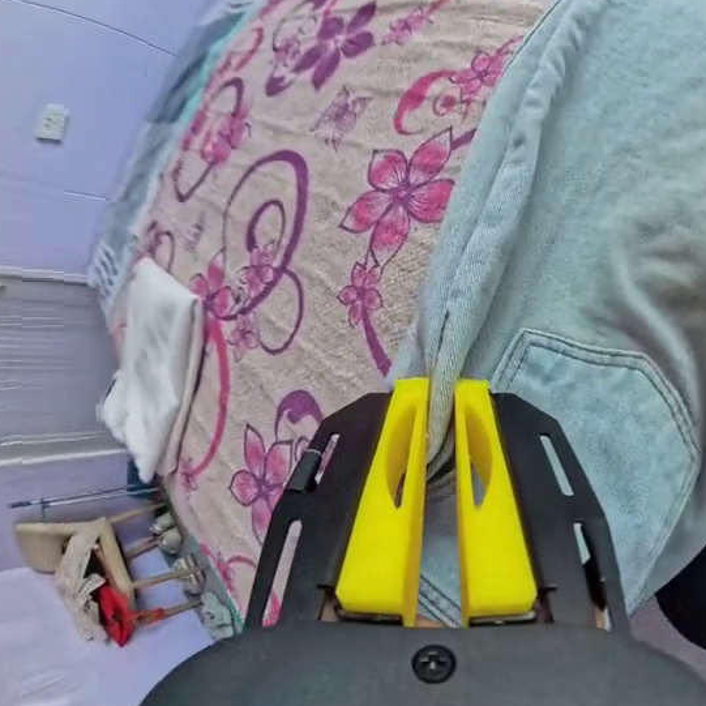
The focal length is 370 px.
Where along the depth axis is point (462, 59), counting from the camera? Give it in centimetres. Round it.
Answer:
39 centimetres
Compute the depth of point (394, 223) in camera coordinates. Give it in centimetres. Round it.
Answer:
43 centimetres
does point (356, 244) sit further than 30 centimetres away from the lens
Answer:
Yes
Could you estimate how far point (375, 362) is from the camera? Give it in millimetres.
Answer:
435 millimetres
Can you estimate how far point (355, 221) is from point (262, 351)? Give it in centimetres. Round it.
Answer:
25 centimetres
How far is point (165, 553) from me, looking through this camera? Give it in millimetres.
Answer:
2618 millimetres
